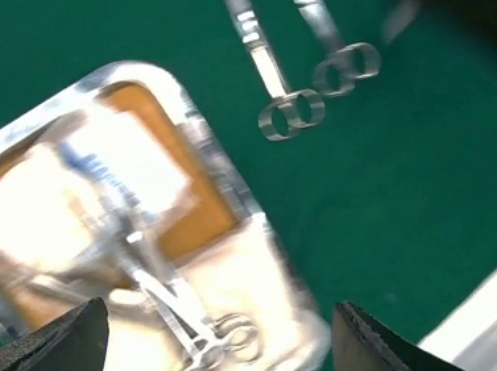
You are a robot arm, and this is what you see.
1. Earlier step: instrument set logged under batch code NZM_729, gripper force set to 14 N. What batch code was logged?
The logged batch code was NZM_729.
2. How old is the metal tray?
I can't tell the tray's age from a photo.
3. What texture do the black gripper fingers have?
Ridged, with fine lines
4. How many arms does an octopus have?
An octopus has eight arms.
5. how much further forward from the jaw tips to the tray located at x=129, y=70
23.1 centimetres.
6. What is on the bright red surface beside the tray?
The surface beside the tray is dark green, not red, and metal instruments with ring handles lie on it.
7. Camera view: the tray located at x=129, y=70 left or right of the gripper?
Left.
